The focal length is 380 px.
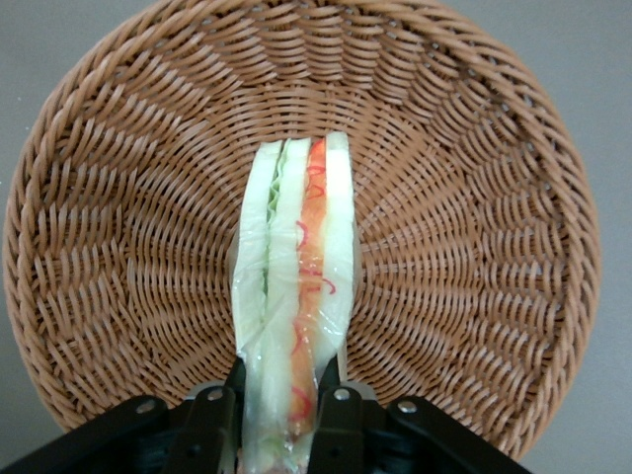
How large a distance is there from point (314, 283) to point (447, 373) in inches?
5.60

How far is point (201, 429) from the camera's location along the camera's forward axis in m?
0.096

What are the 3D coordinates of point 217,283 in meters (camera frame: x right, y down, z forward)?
(-0.061, 0.025, 0.233)

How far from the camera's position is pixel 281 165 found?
168 mm

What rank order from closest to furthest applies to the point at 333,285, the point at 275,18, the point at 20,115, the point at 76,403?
the point at 333,285
the point at 275,18
the point at 76,403
the point at 20,115

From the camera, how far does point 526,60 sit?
22.7 centimetres

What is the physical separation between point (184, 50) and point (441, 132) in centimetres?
14.0

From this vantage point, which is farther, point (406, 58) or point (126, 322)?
point (126, 322)

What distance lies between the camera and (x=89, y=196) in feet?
0.677

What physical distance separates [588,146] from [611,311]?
0.109 m

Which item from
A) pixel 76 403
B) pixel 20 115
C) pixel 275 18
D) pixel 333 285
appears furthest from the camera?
pixel 20 115

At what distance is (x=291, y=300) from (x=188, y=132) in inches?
5.31

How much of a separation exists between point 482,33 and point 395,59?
0.131 ft

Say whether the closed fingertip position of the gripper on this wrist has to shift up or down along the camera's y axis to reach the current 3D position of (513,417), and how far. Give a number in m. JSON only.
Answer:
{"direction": "down", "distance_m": 0.041}

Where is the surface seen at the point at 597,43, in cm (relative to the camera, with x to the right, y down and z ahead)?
(16.5, -11.7, 22.5)

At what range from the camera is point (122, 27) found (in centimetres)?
17.2

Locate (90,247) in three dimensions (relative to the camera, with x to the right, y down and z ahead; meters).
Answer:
(-0.130, 0.003, 0.217)

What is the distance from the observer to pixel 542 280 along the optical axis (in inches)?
7.77

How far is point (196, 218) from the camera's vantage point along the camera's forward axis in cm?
22.9

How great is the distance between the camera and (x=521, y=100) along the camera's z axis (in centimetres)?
17.2

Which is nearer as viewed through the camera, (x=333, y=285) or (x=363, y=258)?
(x=333, y=285)

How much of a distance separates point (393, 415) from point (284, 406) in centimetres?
3.6

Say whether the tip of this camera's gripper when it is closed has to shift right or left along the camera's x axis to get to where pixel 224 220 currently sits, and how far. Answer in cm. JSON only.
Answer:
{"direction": "left", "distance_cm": 4.4}

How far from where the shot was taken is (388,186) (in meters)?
0.224

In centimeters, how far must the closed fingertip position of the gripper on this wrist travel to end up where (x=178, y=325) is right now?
10.4

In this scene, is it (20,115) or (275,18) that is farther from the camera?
(20,115)

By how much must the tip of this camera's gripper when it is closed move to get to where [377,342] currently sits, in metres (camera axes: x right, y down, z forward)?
(0.049, 0.010, 0.074)
